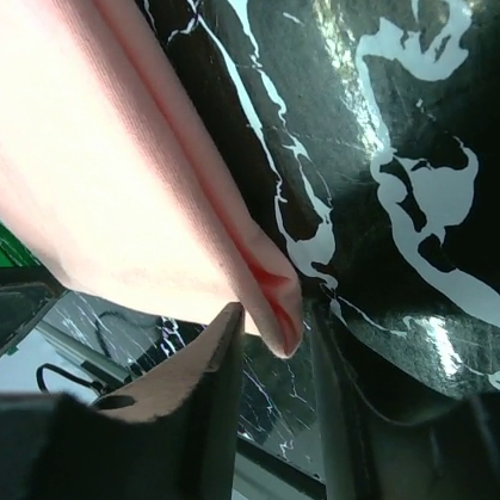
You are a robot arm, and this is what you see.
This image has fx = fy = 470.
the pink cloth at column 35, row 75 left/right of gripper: left
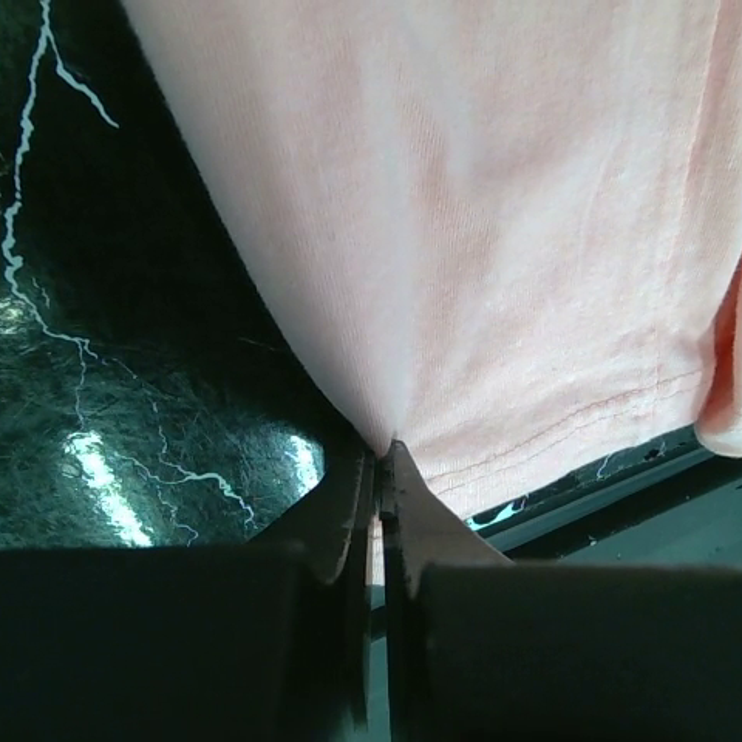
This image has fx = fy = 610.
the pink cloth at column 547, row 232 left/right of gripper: right
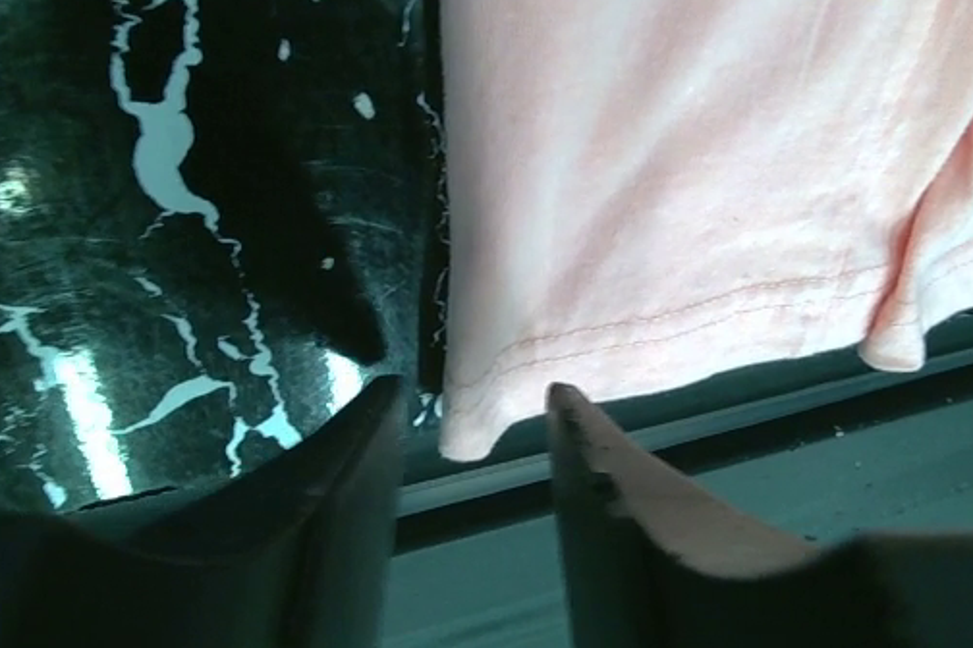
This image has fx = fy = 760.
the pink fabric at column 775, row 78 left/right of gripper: right
